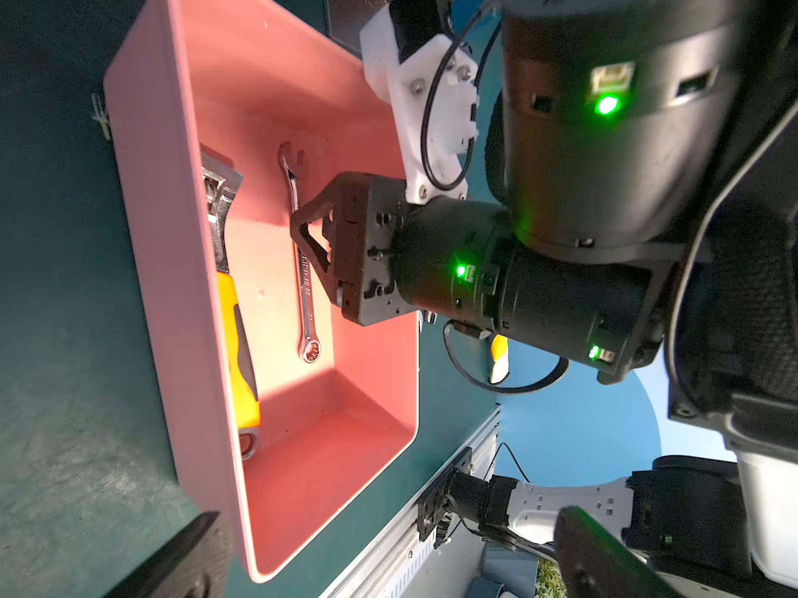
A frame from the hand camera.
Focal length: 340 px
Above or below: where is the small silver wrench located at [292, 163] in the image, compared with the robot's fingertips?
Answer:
above
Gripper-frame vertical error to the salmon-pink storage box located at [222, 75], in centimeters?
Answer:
up 11.0 centimeters
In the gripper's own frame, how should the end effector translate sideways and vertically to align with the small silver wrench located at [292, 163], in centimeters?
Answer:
left 7.3 centimeters / up 6.8 centimeters
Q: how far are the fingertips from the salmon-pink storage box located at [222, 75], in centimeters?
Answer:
19.4 centimeters
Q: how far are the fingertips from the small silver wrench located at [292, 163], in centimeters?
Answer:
21.4 centimeters
